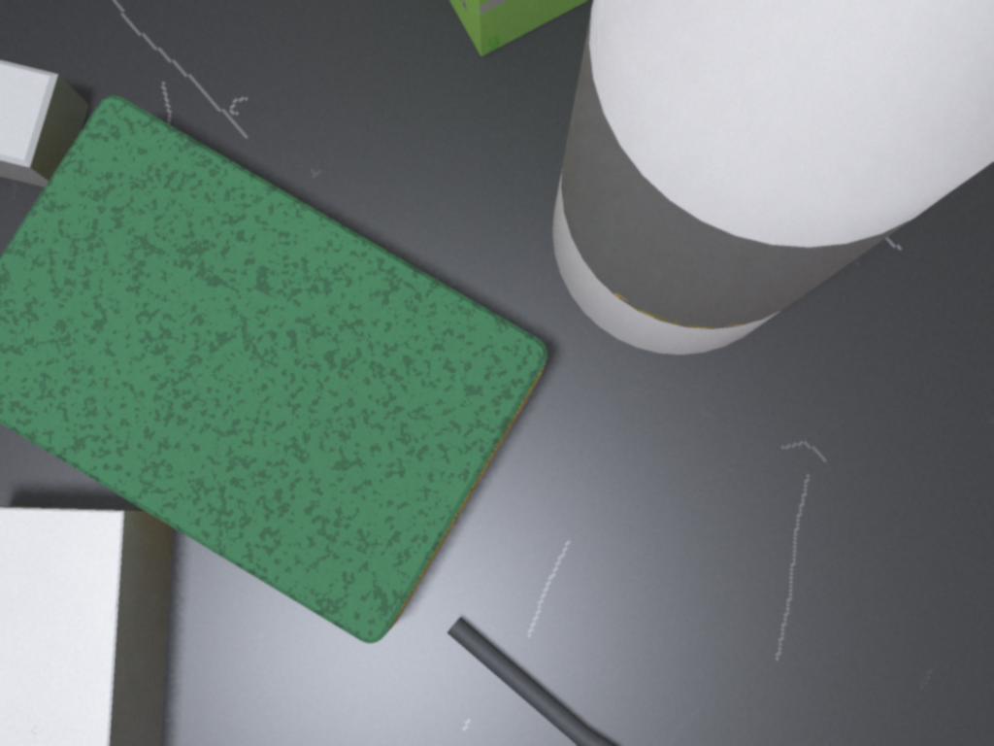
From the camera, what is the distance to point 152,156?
251mm

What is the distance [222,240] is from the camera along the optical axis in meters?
0.249

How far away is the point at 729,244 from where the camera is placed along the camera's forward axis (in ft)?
0.554

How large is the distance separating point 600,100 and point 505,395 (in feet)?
0.299

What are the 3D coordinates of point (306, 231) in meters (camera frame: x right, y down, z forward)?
(-0.041, -0.030, 0.249)

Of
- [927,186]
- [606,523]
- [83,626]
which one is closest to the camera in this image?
[927,186]

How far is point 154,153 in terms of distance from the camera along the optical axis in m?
0.251

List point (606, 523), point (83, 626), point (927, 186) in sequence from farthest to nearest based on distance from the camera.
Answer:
1. point (606, 523)
2. point (83, 626)
3. point (927, 186)

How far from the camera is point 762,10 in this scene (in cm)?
12.1

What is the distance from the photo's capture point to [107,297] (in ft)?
0.812

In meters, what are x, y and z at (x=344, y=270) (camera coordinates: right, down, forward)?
(-0.033, -0.022, 0.248)

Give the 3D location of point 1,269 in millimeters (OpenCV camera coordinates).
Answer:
(-105, -22, 248)

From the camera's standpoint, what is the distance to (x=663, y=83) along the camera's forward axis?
139mm

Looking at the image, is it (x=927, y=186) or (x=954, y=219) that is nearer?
(x=927, y=186)

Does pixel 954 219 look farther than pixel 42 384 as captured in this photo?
Yes

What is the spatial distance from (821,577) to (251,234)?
151 millimetres

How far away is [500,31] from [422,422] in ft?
0.322

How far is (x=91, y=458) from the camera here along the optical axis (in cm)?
24.4

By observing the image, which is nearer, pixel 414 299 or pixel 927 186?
pixel 927 186

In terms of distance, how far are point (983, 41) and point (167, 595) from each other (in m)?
0.214

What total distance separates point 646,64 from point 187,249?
13.8 centimetres

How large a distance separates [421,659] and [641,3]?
0.576 ft

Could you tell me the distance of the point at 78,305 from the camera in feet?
0.812
